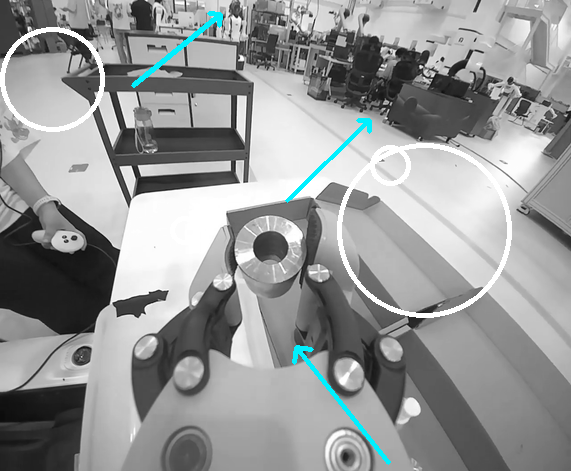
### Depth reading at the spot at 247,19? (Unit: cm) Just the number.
432

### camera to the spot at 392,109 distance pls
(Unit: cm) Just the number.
332

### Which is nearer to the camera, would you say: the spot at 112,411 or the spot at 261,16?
spot at 112,411

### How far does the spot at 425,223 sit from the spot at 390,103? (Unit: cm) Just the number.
326

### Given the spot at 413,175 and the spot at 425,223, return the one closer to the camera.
spot at 425,223

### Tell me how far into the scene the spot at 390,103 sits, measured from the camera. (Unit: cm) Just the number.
376

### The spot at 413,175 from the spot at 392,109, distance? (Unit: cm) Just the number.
186

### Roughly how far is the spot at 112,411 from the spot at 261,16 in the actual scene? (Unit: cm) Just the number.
635

